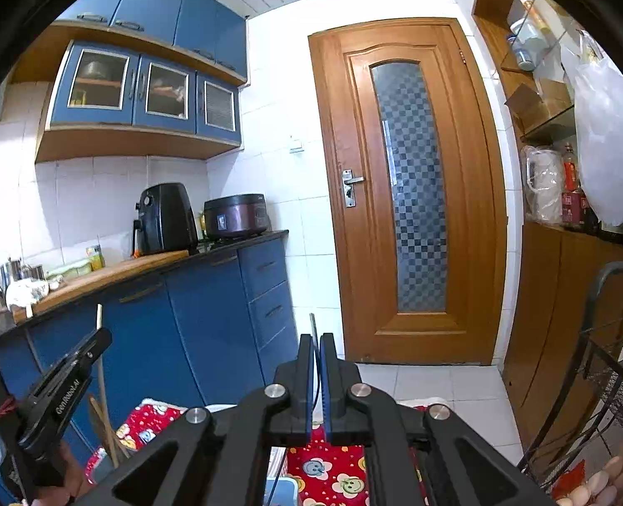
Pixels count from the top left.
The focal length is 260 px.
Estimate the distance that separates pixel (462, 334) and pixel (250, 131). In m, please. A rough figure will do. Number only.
1.6

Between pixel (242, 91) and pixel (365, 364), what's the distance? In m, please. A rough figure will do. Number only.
1.8

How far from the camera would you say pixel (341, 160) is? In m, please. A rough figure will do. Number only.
1.2

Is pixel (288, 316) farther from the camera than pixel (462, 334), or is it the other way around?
pixel (288, 316)

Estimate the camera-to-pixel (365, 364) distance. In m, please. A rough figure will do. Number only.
1.3

